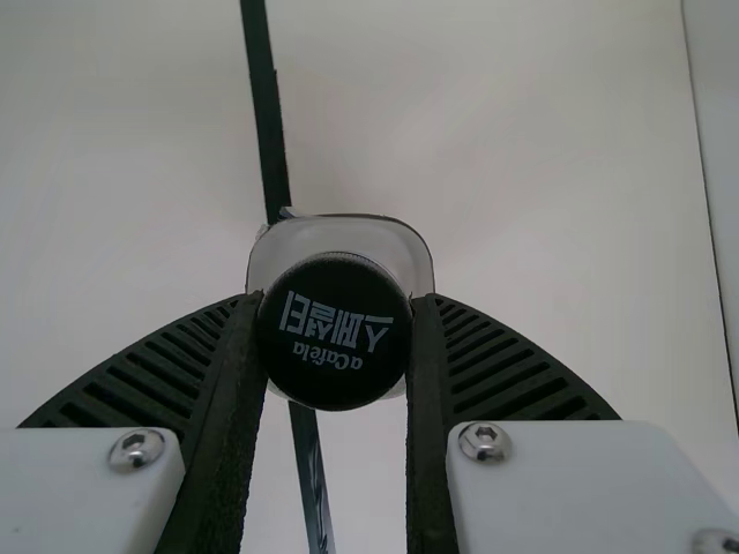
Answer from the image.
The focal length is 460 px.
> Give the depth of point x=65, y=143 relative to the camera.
approx. 32.1 cm
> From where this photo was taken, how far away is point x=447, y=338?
approx. 10.0 cm
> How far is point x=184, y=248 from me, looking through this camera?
approx. 32.1 cm
